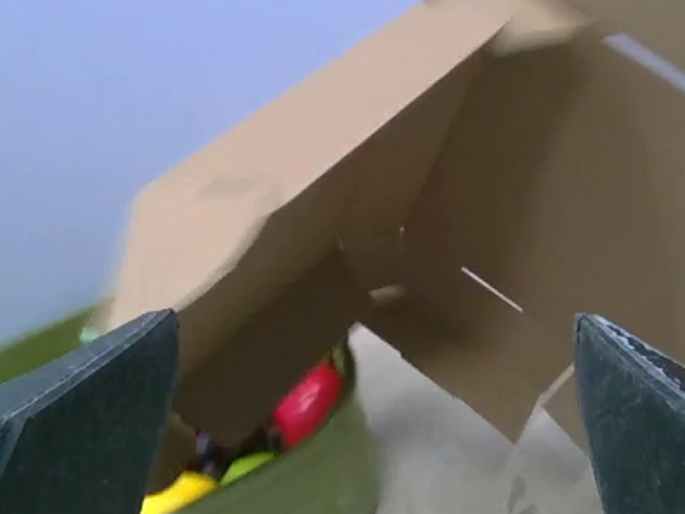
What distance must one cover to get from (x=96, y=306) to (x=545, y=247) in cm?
43.3

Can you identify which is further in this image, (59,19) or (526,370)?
(59,19)

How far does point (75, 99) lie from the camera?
2.047 ft

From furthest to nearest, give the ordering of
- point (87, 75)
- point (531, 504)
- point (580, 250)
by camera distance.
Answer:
point (87, 75)
point (531, 504)
point (580, 250)

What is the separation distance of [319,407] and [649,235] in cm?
31.2

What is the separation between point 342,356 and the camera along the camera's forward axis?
0.519m

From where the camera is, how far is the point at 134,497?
0.429 ft

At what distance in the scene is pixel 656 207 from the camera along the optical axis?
373 mm

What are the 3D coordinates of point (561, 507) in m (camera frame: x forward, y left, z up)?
(0.546, -0.178, -0.204)

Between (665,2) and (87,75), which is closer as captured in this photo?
(665,2)

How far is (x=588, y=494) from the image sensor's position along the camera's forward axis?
54.8 centimetres

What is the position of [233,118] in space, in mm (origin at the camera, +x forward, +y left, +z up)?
(716, 113, 145)

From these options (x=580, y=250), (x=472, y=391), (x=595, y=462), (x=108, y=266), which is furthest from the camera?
(x=108, y=266)

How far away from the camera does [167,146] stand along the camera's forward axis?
68.8cm

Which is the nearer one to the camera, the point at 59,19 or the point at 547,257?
the point at 547,257

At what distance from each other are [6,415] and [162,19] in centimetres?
60.9

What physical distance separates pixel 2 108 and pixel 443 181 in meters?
0.385

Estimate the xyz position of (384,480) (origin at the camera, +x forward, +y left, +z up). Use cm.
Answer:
(61.9, -3.9, -20.0)

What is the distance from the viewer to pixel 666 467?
0.309 ft

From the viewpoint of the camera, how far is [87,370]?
0.112 metres

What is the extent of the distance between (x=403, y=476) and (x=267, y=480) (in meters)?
0.193

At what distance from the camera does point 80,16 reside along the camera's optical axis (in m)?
0.598

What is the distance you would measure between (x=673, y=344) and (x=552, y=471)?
20.6cm
